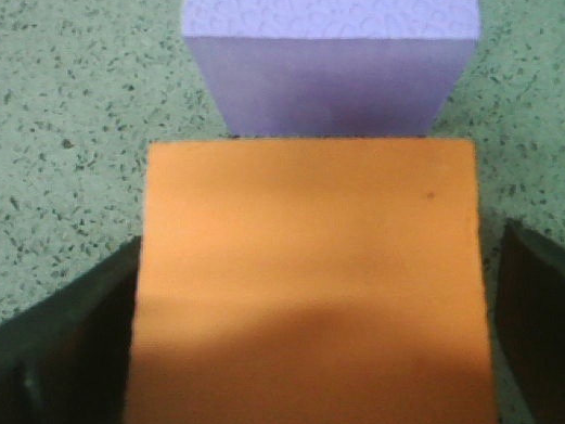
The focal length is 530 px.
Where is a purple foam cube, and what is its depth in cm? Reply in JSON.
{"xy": [330, 14], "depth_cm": 10.7}
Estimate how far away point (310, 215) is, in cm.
9.3
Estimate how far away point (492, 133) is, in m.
0.163
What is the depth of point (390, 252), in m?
0.091
